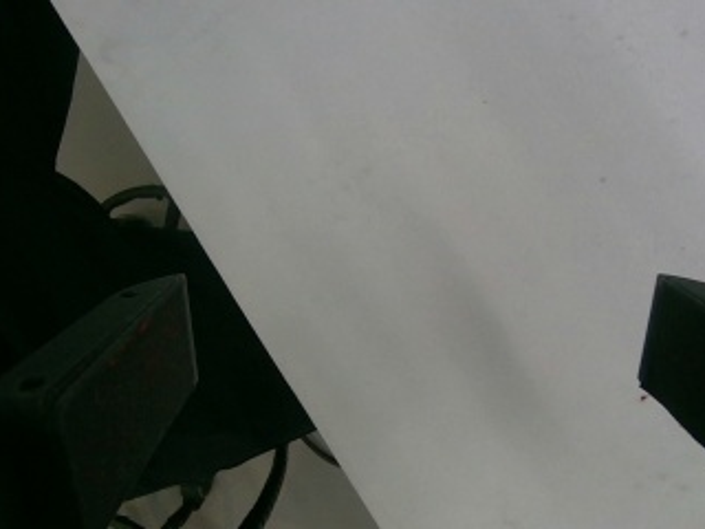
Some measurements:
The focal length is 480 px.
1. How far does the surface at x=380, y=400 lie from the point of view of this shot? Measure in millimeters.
~213 mm.
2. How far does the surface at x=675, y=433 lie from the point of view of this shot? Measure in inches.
~7.5 in.
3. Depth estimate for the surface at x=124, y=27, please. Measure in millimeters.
~231 mm.
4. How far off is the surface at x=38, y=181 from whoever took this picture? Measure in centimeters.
~36.2 cm.
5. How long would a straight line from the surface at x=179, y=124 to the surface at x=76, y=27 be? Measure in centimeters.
~7.2 cm.
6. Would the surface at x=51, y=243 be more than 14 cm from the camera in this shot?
Yes.
